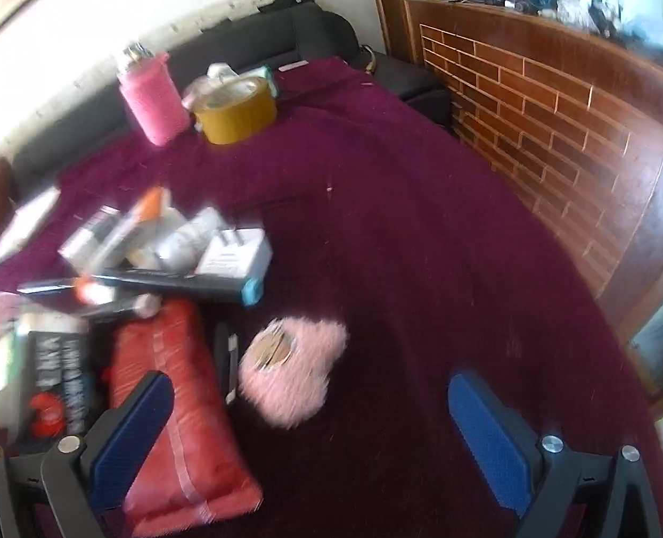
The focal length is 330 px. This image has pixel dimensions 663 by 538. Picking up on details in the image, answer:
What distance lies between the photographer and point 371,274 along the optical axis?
0.210 meters

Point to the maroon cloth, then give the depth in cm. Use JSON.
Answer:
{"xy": [432, 278], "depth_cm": 19.8}

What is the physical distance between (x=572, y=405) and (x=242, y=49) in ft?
5.041

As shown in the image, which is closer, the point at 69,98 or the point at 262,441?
the point at 262,441

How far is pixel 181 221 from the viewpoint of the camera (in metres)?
0.239

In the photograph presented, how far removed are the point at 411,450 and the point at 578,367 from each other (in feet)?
0.345

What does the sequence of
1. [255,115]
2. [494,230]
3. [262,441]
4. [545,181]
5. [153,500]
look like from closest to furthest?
[153,500]
[262,441]
[494,230]
[255,115]
[545,181]

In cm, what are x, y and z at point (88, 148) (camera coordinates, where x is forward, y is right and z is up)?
(113.3, -110.5, 57.4)

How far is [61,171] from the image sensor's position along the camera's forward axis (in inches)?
44.40

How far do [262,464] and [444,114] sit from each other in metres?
1.157

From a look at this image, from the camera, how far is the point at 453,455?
5.12 inches

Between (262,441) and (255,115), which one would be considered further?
(255,115)

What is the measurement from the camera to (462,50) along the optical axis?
2.547 ft

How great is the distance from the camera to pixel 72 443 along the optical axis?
5.5 cm

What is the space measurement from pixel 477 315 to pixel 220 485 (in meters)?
0.161

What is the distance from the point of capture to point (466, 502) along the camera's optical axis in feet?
0.372

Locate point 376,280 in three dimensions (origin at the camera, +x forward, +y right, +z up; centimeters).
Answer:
(20.7, 2.8, -0.7)

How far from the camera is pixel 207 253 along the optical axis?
0.222 m
